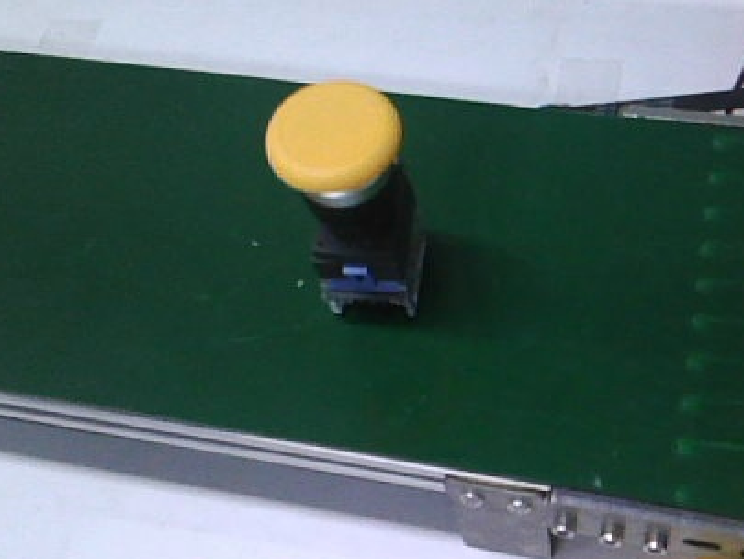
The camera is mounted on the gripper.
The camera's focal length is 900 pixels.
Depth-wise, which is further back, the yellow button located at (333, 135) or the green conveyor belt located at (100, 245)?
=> The green conveyor belt, it's more distant.
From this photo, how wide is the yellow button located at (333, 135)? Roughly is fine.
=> I'd put it at 37 mm.
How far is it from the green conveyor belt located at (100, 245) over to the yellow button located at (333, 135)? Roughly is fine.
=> Somewhere around 132 mm.
